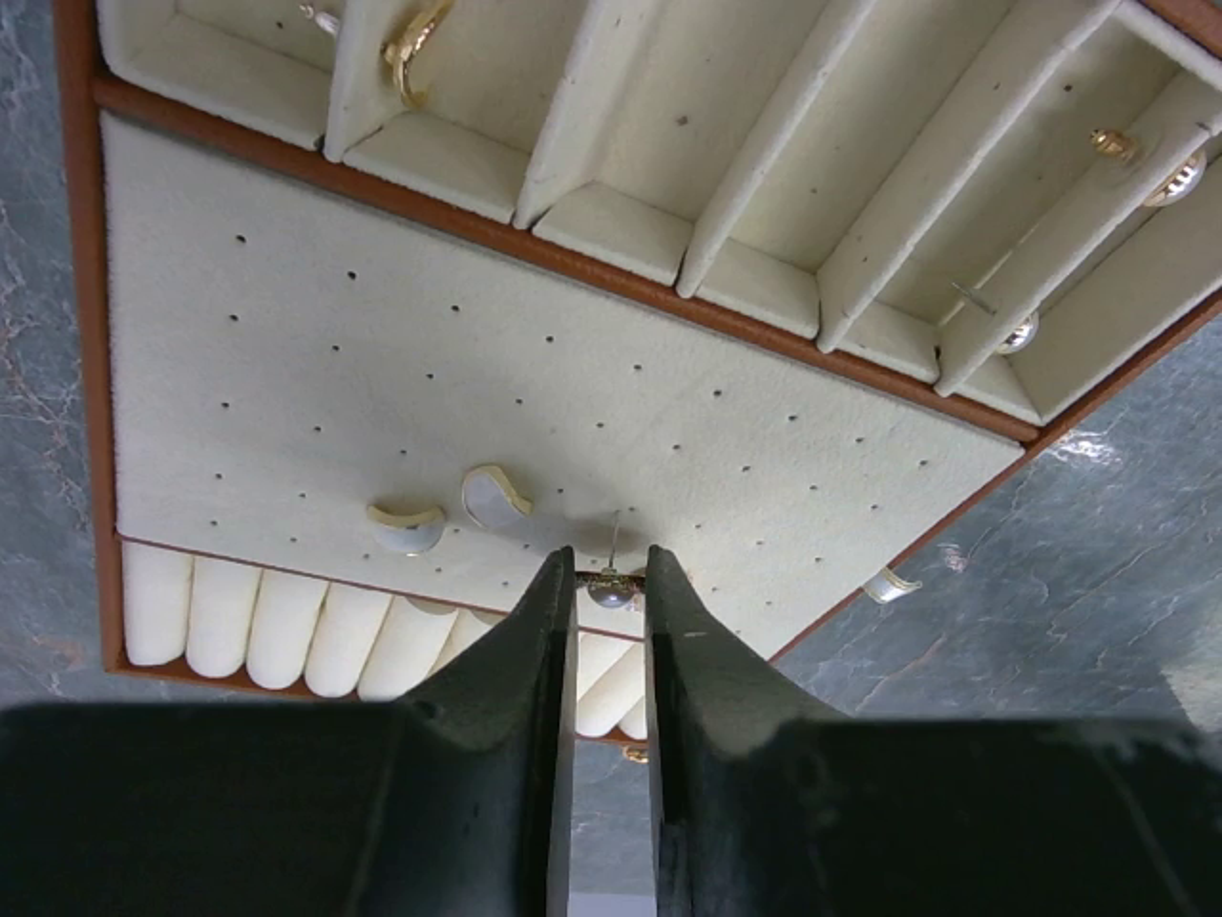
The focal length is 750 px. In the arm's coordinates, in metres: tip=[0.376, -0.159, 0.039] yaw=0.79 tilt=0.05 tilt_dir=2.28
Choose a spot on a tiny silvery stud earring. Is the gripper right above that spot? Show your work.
Tiny silvery stud earring: at (611, 595)
Going straight down, the gripper lands at: (613, 545)
Gap right in the image ≈ 0.000 m
Gap up in the image ≈ -0.007 m
Image right, in the arm's axes = (cos(yaw), sin(yaw)) = (cos(0.79), sin(0.79)) = (0.704, 0.710)
Image up, in the arm's axes = (-sin(yaw), cos(yaw)) = (-0.710, 0.704)
Move = gap right × image right + gap up × image up = 0.000 × (0.704, 0.710) + (-0.007) × (-0.710, 0.704) = (0.005, -0.005) m
Target = tip + move = (0.376, -0.159) + (0.005, -0.005) = (0.381, -0.164) m
Length of the move = √(0.005² + (-0.005)²) = 0.007 m
Lined up (within 0.02 m)? 0.007 < 0.02, so yes
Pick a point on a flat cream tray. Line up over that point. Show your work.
Flat cream tray: at (573, 363)
Going straight down, the gripper lands at: (613, 545)
Gap right in the image ≈ -0.005 m
Gap up in the image ≈ 0.047 m
Image right, in the arm's axes = (cos(yaw), sin(yaw)) = (cos(0.79), sin(0.79)) = (0.704, 0.710)
Image up, in the arm's axes = (-sin(yaw), cos(yaw)) = (-0.710, 0.704)
Move = gap right × image right + gap up × image up = -0.005 × (0.704, 0.710) + 0.047 × (-0.710, 0.704) = (-0.037, 0.030) m
Target = tip + move = (0.376, -0.159) + (-0.037, 0.030) = (0.339, -0.129) m
Length of the move = √((-0.037)² + 0.030²) = 0.048 m
Lined up already (within 0.02 m)? 0.048 ≥ 0.02, so no
